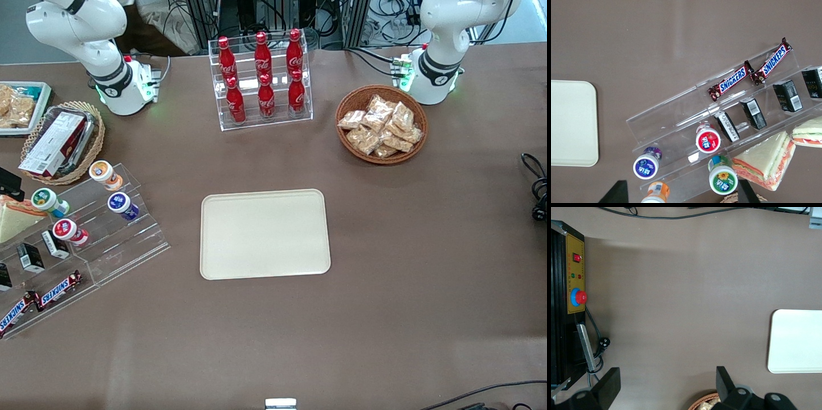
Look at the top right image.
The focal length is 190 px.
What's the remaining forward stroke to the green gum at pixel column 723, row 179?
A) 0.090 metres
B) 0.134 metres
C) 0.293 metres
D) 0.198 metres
D

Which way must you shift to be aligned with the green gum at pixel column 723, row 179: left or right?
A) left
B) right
B

